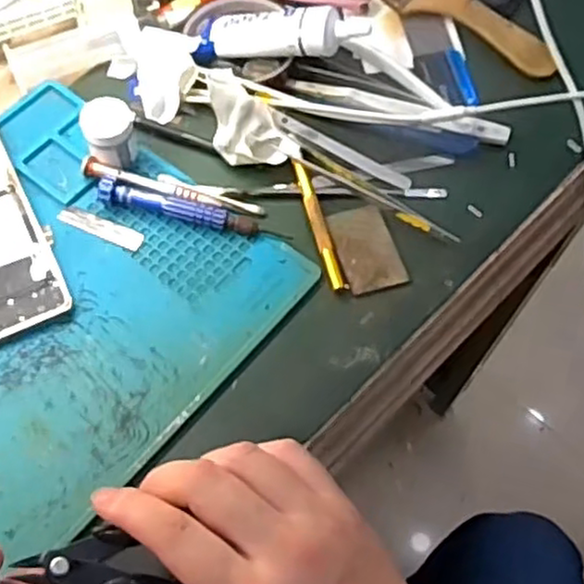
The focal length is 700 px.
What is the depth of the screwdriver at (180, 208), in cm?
44.1
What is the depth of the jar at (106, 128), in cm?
44.7
